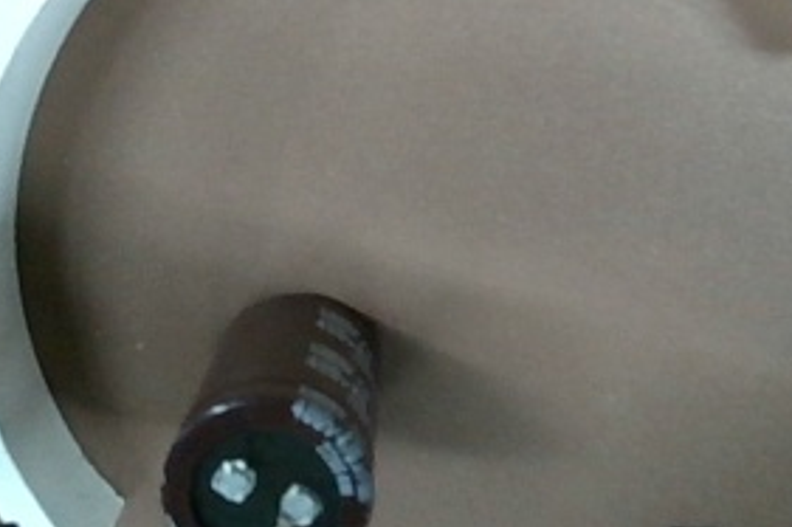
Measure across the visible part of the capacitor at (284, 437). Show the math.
Real size ≈ 2.6 cm
Edges: (179, 435), (371, 440)
Size in pixels = √((371 − 179)² + (440 − 435)²) = 192 px
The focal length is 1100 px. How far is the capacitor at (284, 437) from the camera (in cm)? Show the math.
Distance from the camera = focal length × real size ÷ size in pixels = 1100 × 2.6 ÷ 192 = 14.9 cm
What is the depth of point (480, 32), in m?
0.182
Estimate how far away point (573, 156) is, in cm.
18.7
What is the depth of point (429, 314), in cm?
19.4
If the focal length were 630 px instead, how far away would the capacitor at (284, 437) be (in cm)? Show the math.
Distance from the camera = focal length × real size ÷ size in pixels = 630 × 2.6 ÷ 192 = 8.5 cm
